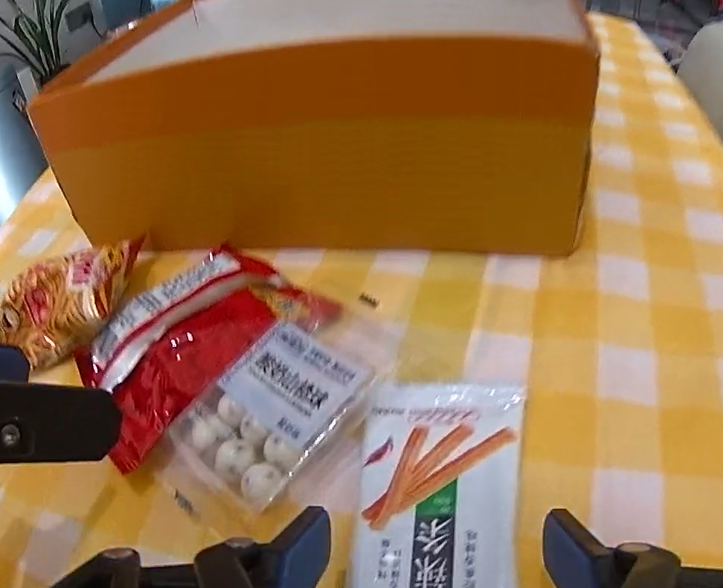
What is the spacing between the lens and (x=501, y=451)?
186 millimetres

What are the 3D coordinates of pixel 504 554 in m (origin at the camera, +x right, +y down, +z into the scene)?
(0.044, 0.082, 0.158)

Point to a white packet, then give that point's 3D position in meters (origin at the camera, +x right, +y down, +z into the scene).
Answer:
(440,481), at (0.027, 0.064, 0.182)

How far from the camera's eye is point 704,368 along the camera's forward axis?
0.679ft

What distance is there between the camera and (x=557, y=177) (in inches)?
9.42

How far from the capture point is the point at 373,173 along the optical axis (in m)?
0.259

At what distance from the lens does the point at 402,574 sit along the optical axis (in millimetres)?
160

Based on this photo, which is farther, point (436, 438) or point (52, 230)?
point (52, 230)

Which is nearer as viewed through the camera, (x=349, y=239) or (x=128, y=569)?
(x=128, y=569)

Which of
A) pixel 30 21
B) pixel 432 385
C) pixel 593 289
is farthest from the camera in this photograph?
pixel 30 21

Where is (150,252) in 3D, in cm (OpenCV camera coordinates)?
(-12.9, -2.9, 32.6)

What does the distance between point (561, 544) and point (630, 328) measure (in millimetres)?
149

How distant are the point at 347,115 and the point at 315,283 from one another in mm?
86

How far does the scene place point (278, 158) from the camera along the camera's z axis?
263 mm

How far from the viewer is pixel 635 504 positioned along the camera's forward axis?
0.170 metres

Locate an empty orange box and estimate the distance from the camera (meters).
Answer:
(314, 147), 0.255 meters

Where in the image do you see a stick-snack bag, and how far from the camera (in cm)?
[53,303], 25.5 cm

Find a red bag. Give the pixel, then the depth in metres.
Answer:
[172,362], 0.225 metres

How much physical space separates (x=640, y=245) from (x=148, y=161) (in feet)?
0.861

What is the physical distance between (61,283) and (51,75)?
182.3 centimetres

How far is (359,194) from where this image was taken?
269 millimetres
